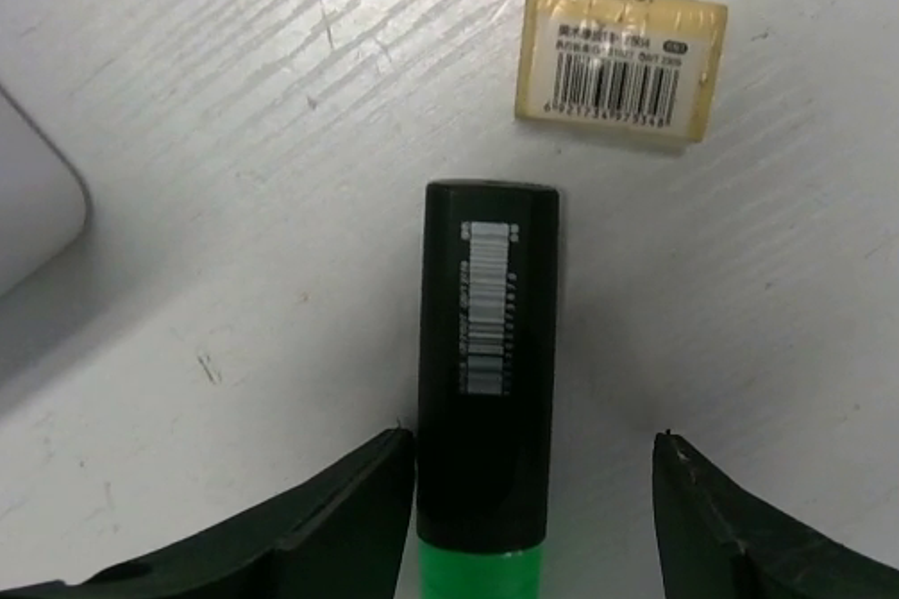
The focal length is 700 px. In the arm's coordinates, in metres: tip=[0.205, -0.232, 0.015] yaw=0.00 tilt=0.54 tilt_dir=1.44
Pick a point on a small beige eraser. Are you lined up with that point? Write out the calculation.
Small beige eraser: pixel (613, 58)
Going straight down, the gripper lands at: (529, 448)
Offset right in the image ≈ 0.015 m
Offset up in the image ≈ 0.076 m
Image right, in the arm's axes = (cos(yaw), sin(yaw)) = (cos(0.00), sin(0.00)) = (1.000, 0.000)
Image up, in the arm's axes = (-sin(yaw), cos(yaw)) = (0.000, 1.000)
Move = offset right × image right + offset up × image up = 0.015 × (1.000, 0.000) + 0.076 × (0.000, 1.000) = (0.015, 0.076) m
Goal = tip + move = (0.205, -0.232) + (0.015, 0.076) = (0.220, -0.156) m
Distance to move = √(0.015² + 0.076²) = 0.077 m
Lined up (within 0.02 m)? 0.077 ≥ 0.02, so no
